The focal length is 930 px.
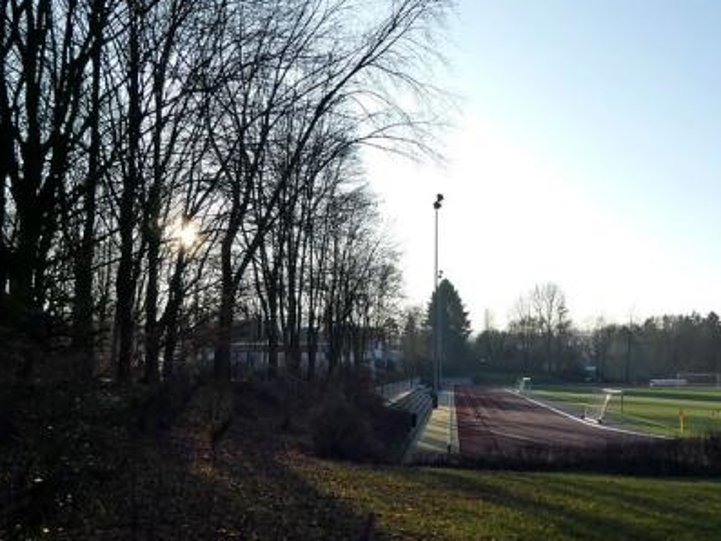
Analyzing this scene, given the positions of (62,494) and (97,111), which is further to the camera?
(97,111)

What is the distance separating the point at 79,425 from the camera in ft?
23.3

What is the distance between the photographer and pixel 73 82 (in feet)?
43.5

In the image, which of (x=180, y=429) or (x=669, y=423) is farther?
(x=669, y=423)

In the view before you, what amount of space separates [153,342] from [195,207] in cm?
275

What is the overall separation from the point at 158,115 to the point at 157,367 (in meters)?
5.80

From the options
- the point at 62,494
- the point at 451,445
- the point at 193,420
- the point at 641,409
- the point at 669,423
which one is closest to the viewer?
the point at 62,494

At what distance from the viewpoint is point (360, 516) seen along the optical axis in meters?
12.5

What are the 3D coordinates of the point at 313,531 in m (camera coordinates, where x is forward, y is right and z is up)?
(11.00, -0.56, -3.09)

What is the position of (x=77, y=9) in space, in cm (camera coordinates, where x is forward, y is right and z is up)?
(1361, -403, 371)

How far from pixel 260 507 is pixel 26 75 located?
650cm

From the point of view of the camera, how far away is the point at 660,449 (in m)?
23.8

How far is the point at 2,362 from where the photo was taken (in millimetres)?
8748

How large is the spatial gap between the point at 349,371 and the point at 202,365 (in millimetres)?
25346

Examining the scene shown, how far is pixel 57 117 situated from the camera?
13071 mm

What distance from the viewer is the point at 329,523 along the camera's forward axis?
1167 centimetres

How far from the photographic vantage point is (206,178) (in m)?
17.6

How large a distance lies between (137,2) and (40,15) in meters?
1.55

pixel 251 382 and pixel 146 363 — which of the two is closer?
pixel 146 363

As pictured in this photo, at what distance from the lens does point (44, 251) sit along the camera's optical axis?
12.6 m

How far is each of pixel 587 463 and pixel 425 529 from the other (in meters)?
12.8

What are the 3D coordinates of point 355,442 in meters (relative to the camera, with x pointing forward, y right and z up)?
(23.48, -0.13, -4.35)

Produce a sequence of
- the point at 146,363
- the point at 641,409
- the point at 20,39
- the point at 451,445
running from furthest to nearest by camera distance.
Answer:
the point at 641,409 → the point at 451,445 → the point at 146,363 → the point at 20,39
